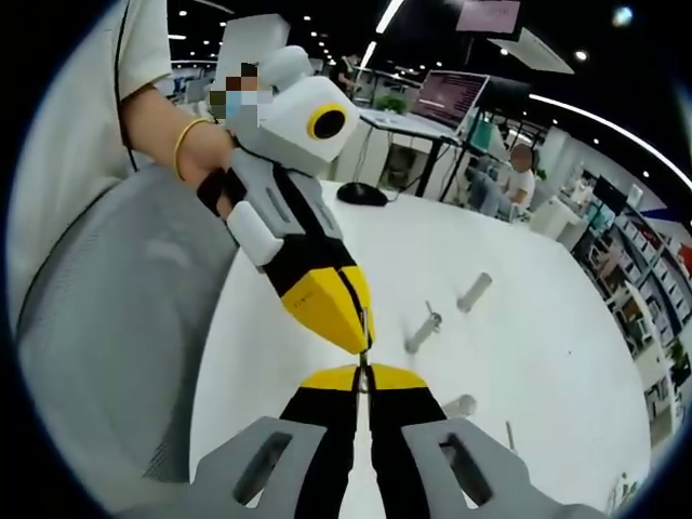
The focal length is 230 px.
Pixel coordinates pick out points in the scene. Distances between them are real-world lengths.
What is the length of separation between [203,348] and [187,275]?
0.280ft

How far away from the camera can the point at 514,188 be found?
1.754 m

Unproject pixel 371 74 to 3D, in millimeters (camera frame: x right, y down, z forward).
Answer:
(321, -4210, 3778)

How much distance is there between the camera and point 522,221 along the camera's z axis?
1803 millimetres

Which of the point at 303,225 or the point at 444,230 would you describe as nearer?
the point at 303,225

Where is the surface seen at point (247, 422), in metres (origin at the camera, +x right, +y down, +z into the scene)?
(-0.095, 0.137, 0.147)

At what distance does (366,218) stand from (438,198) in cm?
192.5

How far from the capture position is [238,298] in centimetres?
23.9

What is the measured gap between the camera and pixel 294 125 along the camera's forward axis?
11.2 cm

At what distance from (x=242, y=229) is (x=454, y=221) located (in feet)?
1.738

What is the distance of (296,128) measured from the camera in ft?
0.372

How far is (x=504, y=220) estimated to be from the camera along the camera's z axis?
1.808 meters

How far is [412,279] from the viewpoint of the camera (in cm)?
33.2

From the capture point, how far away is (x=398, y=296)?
301 millimetres

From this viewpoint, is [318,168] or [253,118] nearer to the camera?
[253,118]

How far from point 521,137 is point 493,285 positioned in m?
5.917

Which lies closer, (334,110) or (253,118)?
(253,118)

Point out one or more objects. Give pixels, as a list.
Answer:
- thin cotter pin (363,356)
